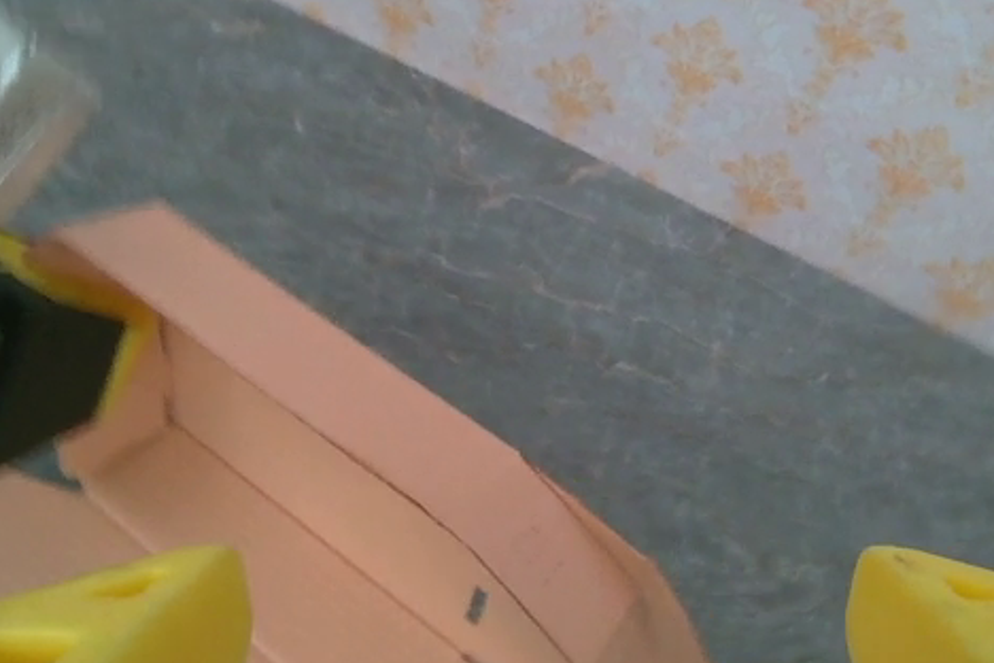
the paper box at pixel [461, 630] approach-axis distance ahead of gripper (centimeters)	12
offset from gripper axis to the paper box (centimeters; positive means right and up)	(-3, -15)
